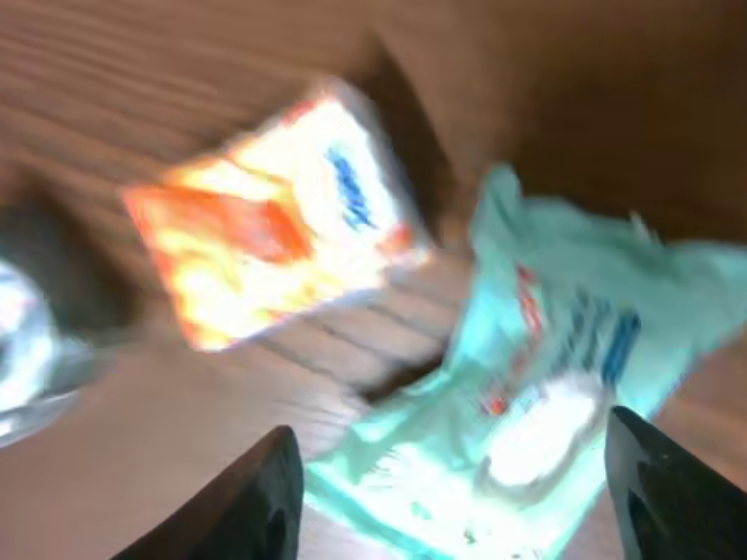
Input: Would you say the packet near (x=280, y=227) is left or right of the gripper?
A. left
B. right
Output: A. left
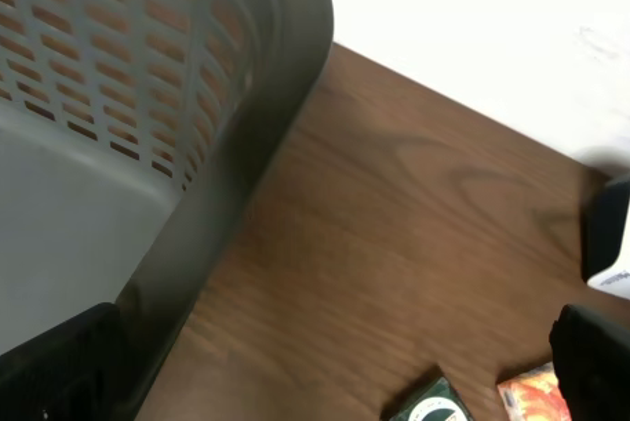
Input: Would you say the grey basket near (x=110, y=49) is left or right of the gripper?
A. left
B. right
Output: A. left
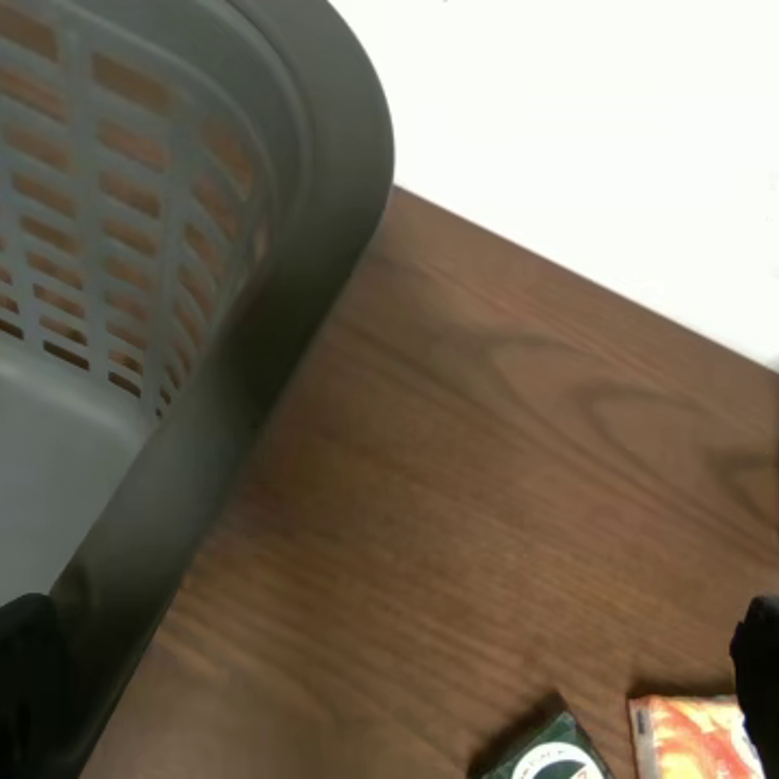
Input: Would you say the grey basket near (x=7, y=180) is left or right of the gripper?
A. left
B. right
Output: A. left
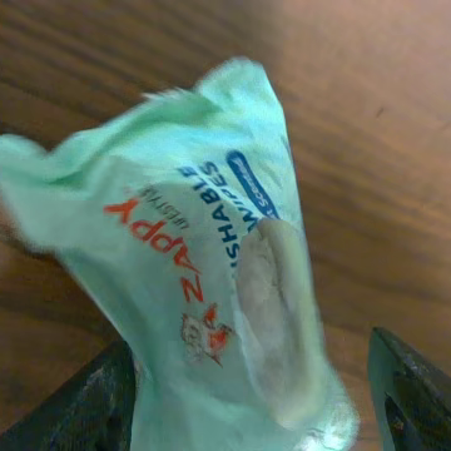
Input: Would you say the teal packet near (x=158, y=201) is left or right of the gripper?
A. right
B. left
Output: B. left
